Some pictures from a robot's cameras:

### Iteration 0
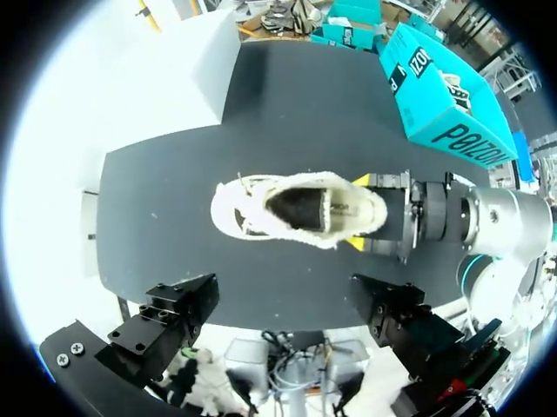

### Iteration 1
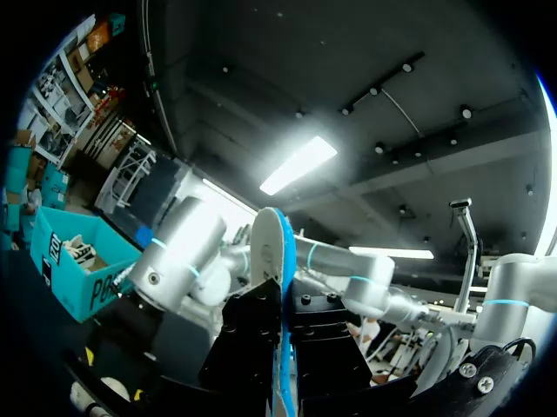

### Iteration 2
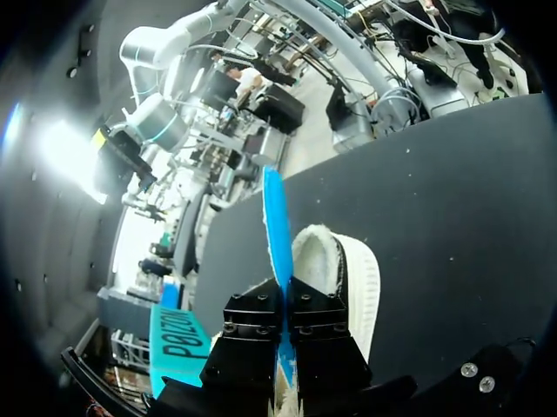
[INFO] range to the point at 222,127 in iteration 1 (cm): 291
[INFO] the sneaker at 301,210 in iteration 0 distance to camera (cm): 23
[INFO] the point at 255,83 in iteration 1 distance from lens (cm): 186
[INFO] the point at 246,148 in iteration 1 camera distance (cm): 317
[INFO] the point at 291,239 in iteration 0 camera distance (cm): 30
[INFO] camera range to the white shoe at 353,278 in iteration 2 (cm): 11
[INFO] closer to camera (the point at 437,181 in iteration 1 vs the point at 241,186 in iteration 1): point at 437,181 in iteration 1
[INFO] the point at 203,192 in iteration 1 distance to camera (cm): 446
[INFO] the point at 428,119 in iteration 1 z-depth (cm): 120
